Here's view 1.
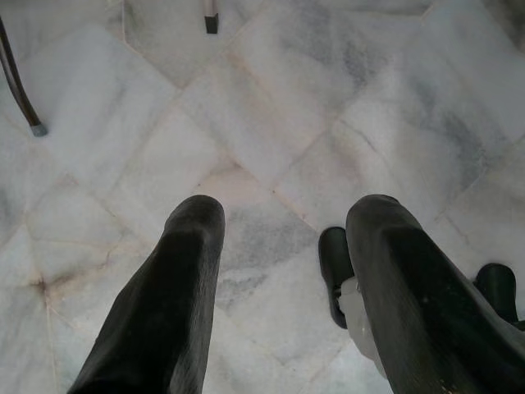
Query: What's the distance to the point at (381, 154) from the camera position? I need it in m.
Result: Around 0.642 m.
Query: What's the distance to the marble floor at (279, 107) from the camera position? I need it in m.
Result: The camera is 0.657 m from the marble floor at (279, 107).
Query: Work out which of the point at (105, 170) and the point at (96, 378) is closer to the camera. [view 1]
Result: Going with the point at (96, 378).
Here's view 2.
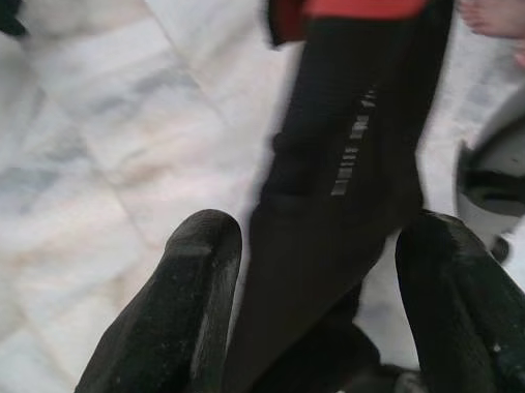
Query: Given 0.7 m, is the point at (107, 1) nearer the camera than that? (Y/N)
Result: N
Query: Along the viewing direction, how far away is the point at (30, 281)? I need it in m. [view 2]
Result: Estimated at 0.847 m.
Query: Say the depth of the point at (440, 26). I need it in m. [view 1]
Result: About 0.639 m from the camera.
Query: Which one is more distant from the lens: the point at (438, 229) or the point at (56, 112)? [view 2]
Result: The point at (56, 112), it's more distant.
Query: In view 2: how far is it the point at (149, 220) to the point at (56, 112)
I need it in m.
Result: It comes to 0.354 m.
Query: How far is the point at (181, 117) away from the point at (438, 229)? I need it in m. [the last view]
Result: Best guess: 0.879 m.
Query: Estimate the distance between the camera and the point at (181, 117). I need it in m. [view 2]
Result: It's roughly 0.927 m from the lens.
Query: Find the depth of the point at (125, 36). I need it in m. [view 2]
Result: 1.017 m from the camera.
